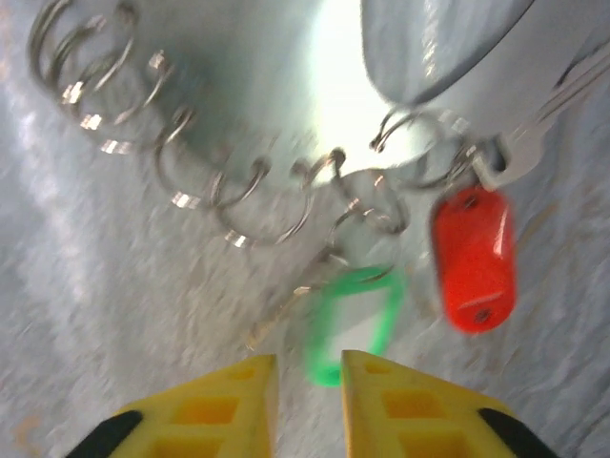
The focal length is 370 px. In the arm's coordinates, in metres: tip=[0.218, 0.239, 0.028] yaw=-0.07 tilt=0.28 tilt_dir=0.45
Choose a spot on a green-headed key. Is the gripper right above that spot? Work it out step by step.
Green-headed key: pixel (316, 333)
Going straight down, the gripper lands at: (297, 337)
Offset right in the picture: about 0.006 m
Offset up in the picture: about 0.000 m
Picture right, in the arm's axes = (cos(yaw), sin(yaw)) = (cos(-0.07), sin(-0.07)) = (0.998, -0.070)
Picture up, in the arm's axes = (-sin(yaw), cos(yaw)) = (0.070, 0.998)
Move = offset right * picture right + offset up * picture up = 0.006 * (0.998, -0.070) + 0.000 * (0.070, 0.998) = (0.006, 0.000) m
Target = tip + move = (0.218, 0.239) + (0.006, 0.000) = (0.224, 0.239) m
Distance to move = sqrt(0.006^2 + 0.000^2) = 0.006 m
Lined up (within 0.02 m)? 0.006 < 0.02, so yes
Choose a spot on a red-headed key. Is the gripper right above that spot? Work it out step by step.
Red-headed key: pixel (474, 258)
Going straight down, the gripper lands at: (297, 337)
Offset right in the picture: about 0.051 m
Offset up in the picture: about 0.022 m
Picture right, in the arm's axes = (cos(yaw), sin(yaw)) = (cos(-0.07), sin(-0.07)) = (0.998, -0.070)
Picture up, in the arm's axes = (-sin(yaw), cos(yaw)) = (0.070, 0.998)
Move = offset right * picture right + offset up * picture up = 0.051 * (0.998, -0.070) + 0.022 * (0.070, 0.998) = (0.052, 0.018) m
Target = tip + move = (0.218, 0.239) + (0.052, 0.018) = (0.270, 0.257) m
Distance to move = sqrt(0.052^2 + 0.018^2) = 0.055 m
Lined up (within 0.02 m)? 0.055 >= 0.02, so no
